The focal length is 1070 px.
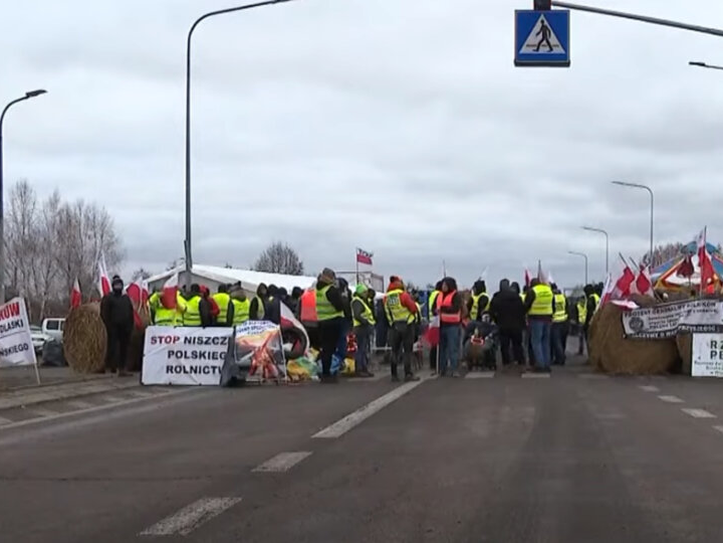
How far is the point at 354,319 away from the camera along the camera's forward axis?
2006 cm

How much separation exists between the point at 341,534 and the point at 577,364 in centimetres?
1841

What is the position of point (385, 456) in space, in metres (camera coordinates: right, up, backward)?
(0.21, -1.67, -9.71)

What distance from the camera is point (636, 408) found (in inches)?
542

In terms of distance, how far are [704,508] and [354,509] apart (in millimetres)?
2388

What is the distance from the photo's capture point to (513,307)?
846 inches

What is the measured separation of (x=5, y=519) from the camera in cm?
720

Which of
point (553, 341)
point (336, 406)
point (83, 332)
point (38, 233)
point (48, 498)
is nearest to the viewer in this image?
point (48, 498)

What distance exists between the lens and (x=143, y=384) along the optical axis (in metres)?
17.9

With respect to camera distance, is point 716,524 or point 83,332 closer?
point 716,524

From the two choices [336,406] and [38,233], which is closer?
[336,406]

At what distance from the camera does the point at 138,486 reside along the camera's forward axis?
8337mm

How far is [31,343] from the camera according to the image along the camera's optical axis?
1692 centimetres

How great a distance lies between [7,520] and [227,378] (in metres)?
10.5

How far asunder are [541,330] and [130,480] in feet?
45.7

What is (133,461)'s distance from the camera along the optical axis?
963cm

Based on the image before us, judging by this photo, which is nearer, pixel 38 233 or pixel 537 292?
pixel 537 292

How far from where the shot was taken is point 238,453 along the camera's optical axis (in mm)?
10043

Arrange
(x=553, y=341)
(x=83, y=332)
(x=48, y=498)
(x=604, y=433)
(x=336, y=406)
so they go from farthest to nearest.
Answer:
1. (x=553, y=341)
2. (x=83, y=332)
3. (x=336, y=406)
4. (x=604, y=433)
5. (x=48, y=498)

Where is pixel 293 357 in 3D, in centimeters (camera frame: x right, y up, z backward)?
(-118, -150, -1867)

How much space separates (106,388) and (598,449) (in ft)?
30.9

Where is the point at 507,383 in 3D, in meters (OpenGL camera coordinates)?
(2.43, -1.86, -17.87)

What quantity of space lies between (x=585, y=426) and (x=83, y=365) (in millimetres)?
11575
